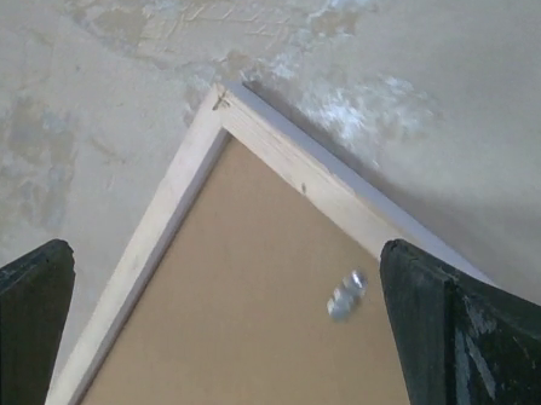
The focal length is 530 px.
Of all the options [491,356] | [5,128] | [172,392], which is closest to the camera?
[491,356]

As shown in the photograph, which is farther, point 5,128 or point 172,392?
point 5,128

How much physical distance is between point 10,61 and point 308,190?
24.2 cm

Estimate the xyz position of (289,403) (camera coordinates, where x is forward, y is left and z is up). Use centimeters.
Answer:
(24.2, -0.8, -9.2)

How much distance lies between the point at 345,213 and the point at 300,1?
9.4cm

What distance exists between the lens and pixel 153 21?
0.894 feet

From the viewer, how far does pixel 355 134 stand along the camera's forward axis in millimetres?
220

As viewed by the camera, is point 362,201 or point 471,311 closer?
point 471,311

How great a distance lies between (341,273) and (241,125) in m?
0.08

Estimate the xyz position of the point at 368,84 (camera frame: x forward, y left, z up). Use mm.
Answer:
(215, -39, 48)

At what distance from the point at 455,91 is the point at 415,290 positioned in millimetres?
101

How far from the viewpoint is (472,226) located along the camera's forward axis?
199 millimetres

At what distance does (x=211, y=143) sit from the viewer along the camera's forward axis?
25.0cm

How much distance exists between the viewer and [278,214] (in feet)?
0.78

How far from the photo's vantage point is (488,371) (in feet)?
0.30

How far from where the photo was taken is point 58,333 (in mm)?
134

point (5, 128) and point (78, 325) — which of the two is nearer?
point (78, 325)

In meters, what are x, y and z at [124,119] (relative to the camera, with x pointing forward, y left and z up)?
(0.289, 0.082, 0.047)

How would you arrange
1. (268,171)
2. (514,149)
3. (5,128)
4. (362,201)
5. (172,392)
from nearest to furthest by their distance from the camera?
(514,149), (362,201), (268,171), (172,392), (5,128)

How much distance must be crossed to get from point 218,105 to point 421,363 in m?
0.16

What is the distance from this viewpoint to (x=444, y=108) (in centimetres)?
20.1

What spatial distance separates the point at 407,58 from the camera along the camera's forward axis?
0.21 metres

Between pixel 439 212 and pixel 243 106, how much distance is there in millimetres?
97
